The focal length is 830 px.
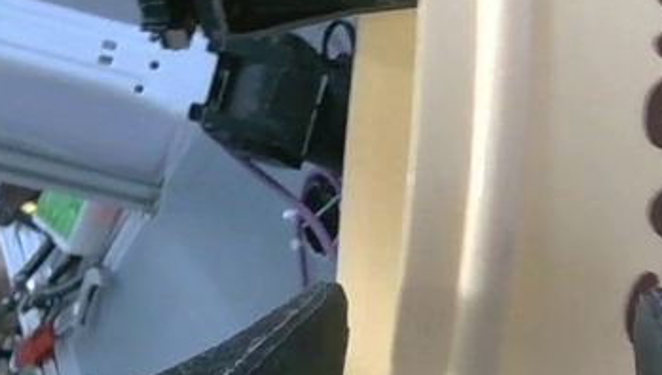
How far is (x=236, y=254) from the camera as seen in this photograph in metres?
0.799

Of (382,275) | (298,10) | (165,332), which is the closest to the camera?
(382,275)

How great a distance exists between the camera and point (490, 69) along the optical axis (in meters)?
0.146

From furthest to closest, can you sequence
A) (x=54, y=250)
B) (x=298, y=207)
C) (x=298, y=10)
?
(x=54, y=250) → (x=298, y=207) → (x=298, y=10)

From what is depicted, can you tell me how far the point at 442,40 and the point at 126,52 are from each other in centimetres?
46.4

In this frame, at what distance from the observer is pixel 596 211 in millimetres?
148

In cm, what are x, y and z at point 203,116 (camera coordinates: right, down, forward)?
(-7.9, -4.6, 57.3)

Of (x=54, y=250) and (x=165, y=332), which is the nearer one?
(x=165, y=332)

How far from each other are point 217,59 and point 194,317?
32.6cm

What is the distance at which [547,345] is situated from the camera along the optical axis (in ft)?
0.499

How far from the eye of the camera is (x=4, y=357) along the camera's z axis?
3.994ft

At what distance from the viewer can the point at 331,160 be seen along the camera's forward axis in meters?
0.635

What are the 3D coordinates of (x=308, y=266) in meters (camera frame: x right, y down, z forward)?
(-0.016, 0.065, 0.702)

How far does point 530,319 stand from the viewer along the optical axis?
0.493 feet

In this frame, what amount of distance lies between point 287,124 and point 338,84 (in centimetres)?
8.1

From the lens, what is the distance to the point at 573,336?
5.97 inches

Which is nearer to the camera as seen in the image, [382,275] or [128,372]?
[382,275]

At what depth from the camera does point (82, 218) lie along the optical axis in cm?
100.3

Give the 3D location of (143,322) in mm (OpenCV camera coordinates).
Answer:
(-186, 140, 911)

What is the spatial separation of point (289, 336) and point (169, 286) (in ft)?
2.585

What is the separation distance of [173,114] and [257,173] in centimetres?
7.1

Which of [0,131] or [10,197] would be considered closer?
[0,131]

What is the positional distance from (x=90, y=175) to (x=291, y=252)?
0.303 meters
